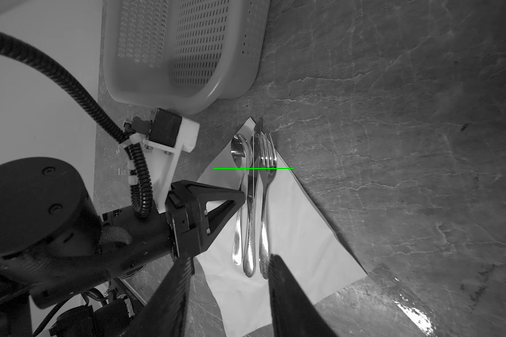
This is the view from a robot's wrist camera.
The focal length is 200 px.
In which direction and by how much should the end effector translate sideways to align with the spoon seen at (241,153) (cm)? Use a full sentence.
Compared with the fingertips, the spoon seen at (241,153) sits off to the side by 1.9 centimetres right.
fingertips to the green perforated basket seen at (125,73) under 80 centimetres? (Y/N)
Y
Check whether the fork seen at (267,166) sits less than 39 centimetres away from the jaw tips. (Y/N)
Y
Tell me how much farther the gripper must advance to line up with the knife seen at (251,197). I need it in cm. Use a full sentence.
The gripper's remaining advance to be level with the knife seen at (251,197) is 14.4 centimetres.
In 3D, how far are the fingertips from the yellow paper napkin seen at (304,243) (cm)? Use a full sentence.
The yellow paper napkin seen at (304,243) sits 15.3 centimetres from the gripper's fingertips.
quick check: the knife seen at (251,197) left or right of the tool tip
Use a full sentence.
The lateral correction needed for the knife seen at (251,197) is to the right.
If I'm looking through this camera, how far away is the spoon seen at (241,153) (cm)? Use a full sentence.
In this image, the depth of the spoon seen at (241,153) is roughly 25.8 centimetres.
